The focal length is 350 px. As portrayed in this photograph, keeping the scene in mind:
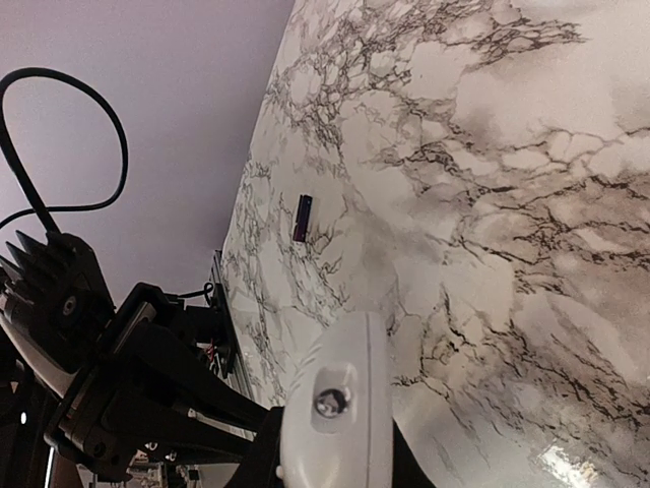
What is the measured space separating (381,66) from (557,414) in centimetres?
24.8

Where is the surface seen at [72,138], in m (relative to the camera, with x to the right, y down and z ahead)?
(-0.474, -0.199, 0.545)

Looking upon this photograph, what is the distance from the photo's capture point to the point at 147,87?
1.859ft

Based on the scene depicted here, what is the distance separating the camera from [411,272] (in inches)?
7.29

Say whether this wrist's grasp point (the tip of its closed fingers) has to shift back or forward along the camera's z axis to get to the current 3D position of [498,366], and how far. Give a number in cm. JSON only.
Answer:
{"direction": "forward", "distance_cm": 3.1}

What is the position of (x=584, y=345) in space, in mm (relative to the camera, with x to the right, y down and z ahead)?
(93, 36, 93)

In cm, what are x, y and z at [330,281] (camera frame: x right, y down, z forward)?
(1.0, 3.0, 26.5)

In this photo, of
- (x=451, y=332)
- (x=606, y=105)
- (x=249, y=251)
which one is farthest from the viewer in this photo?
(x=249, y=251)

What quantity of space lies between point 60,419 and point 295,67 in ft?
1.537

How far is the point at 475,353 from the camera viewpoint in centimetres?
13.8

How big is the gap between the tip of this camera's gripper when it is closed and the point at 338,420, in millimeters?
50

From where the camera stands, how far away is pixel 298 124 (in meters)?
0.390

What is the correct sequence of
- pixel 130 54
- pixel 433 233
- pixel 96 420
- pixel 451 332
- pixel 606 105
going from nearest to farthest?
pixel 606 105
pixel 96 420
pixel 451 332
pixel 433 233
pixel 130 54

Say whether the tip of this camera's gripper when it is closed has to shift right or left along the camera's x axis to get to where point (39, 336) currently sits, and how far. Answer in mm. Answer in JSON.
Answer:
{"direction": "left", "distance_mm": 86}

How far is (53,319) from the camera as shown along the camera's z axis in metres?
0.085

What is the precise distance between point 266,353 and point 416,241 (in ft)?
0.812

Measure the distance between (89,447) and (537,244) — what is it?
20.2 cm

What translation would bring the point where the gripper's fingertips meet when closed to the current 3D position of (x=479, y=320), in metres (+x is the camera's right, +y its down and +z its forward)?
(0.069, -0.017, 0.045)

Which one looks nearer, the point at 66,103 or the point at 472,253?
the point at 472,253

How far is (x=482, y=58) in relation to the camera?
0.151 metres

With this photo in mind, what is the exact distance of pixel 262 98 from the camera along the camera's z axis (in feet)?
2.131

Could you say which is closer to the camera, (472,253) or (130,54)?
(472,253)

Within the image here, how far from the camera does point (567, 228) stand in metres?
0.107

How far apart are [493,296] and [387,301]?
7.4 centimetres

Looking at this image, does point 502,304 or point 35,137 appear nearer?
point 502,304

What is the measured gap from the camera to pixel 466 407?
135 millimetres
